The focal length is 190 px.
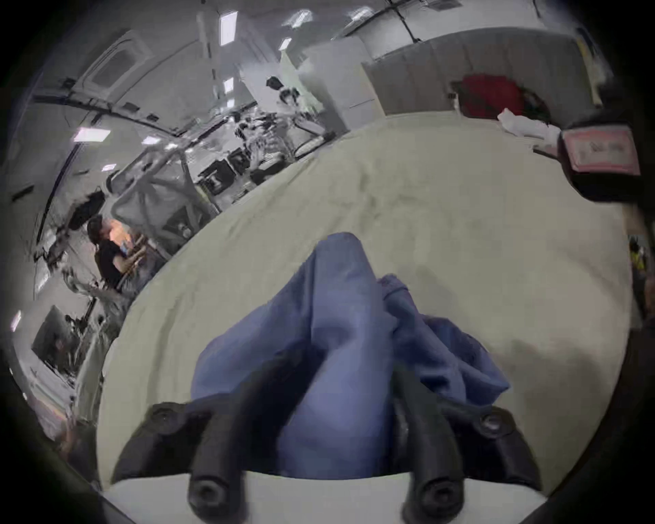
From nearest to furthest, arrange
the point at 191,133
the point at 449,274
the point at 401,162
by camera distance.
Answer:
1. the point at 449,274
2. the point at 401,162
3. the point at 191,133

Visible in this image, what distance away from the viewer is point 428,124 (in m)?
0.496

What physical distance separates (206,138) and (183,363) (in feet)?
24.905

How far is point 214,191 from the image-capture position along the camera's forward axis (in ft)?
17.877

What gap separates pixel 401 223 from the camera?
22.6cm

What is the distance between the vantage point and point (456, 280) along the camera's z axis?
0.472ft

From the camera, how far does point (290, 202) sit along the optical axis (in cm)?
44.6

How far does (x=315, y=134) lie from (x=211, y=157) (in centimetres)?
502.5

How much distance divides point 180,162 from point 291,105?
2.090 m

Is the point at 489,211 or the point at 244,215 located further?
the point at 244,215

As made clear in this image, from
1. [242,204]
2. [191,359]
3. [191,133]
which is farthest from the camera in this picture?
[191,133]

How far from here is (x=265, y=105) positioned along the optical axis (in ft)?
13.132

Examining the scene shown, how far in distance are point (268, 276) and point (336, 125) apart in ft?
11.096

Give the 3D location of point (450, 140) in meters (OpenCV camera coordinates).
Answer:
(0.296, -0.296, 0.348)

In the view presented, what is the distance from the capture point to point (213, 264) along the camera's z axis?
409 mm

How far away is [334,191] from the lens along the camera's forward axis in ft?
1.242

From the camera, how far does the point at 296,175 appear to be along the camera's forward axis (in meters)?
0.637

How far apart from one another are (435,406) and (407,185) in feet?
1.006

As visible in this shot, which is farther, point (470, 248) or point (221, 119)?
point (221, 119)

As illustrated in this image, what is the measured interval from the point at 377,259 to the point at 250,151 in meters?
3.708

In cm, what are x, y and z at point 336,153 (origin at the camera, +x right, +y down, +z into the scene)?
(3.2, -39.3, 63.0)

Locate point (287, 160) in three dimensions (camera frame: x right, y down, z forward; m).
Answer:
(-0.812, -2.034, 3.465)

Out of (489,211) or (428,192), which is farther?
(428,192)
